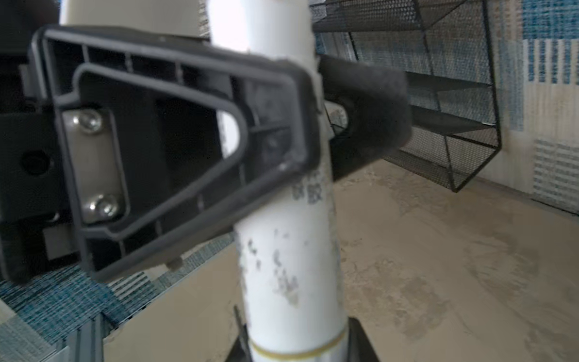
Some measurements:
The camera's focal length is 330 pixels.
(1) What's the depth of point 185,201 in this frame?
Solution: about 71 mm
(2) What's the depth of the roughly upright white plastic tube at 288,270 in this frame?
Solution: about 69 mm
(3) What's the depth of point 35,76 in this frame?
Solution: about 87 mm
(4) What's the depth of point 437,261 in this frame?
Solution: about 520 mm
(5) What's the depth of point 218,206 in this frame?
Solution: about 67 mm
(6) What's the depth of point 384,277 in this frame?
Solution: about 535 mm
